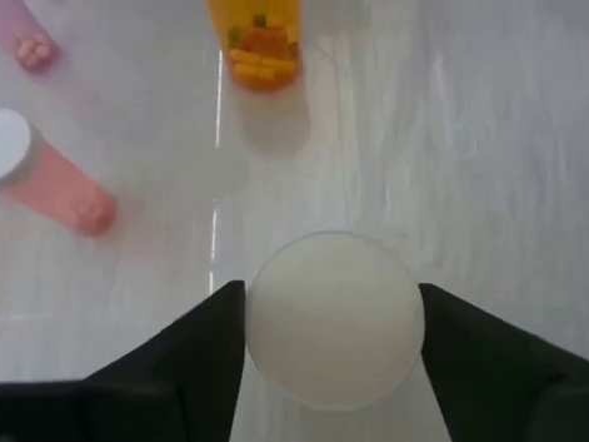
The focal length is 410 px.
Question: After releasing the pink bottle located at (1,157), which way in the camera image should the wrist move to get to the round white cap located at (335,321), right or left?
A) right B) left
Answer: A

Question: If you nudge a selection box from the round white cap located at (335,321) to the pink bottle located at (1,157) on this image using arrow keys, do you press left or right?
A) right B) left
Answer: B

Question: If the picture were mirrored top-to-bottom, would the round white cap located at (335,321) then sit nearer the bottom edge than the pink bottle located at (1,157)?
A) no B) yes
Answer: A

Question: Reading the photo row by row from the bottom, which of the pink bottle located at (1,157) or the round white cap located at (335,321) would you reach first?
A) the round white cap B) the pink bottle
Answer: A

